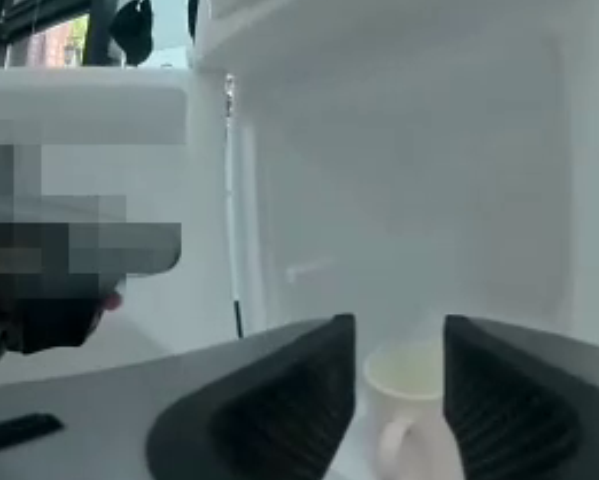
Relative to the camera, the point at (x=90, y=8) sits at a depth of 1.108 metres.
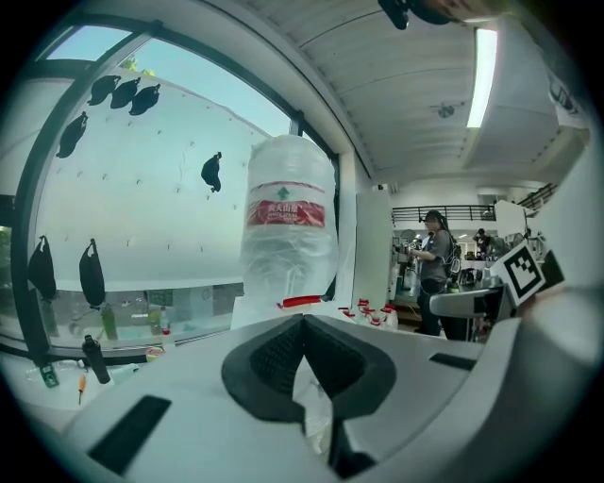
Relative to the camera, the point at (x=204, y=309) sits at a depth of 0.755 metres.
